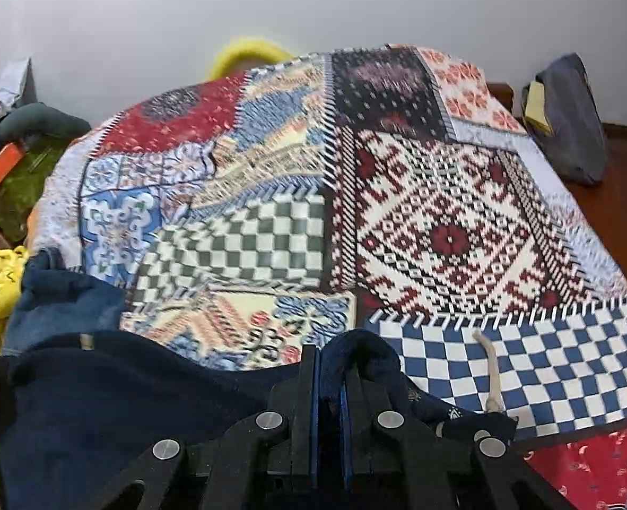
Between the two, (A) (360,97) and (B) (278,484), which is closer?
(B) (278,484)

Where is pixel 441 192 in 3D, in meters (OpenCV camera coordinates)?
(0.123, -0.062, 0.298)

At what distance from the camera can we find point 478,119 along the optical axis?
14.09 inches

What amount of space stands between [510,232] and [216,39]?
1.16 m

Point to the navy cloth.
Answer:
[120, 413]

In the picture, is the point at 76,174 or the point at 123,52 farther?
the point at 123,52

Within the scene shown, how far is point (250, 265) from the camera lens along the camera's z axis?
279 mm

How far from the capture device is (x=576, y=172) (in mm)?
835

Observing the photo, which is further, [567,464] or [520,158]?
[520,158]

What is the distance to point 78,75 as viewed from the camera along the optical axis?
0.99m

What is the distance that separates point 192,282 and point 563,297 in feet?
1.02

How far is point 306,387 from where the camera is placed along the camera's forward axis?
8.8cm

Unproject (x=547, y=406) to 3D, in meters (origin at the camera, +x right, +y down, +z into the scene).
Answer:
(0.132, 0.083, 0.135)

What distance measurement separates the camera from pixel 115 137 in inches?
16.86

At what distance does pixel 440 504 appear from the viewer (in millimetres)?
44

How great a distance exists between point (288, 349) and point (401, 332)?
0.07 metres

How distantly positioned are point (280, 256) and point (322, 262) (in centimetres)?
3.6

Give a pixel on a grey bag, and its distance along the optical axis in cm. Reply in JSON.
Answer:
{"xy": [571, 121], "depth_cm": 79.0}

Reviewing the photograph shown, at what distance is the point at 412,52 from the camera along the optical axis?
0.43 meters
